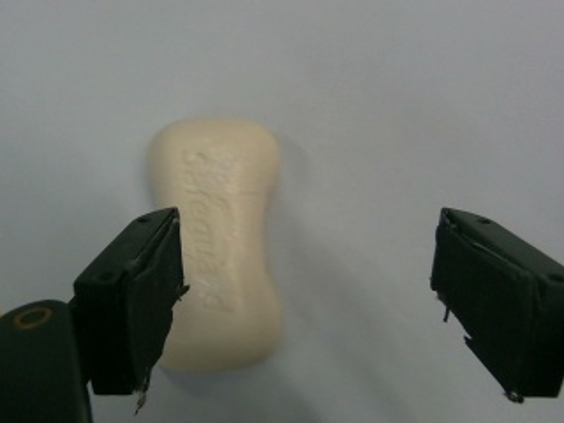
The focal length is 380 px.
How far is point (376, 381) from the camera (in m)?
0.16
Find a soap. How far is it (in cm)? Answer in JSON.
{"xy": [212, 155], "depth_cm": 13.9}
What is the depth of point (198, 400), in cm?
15.2
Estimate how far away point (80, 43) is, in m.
0.18
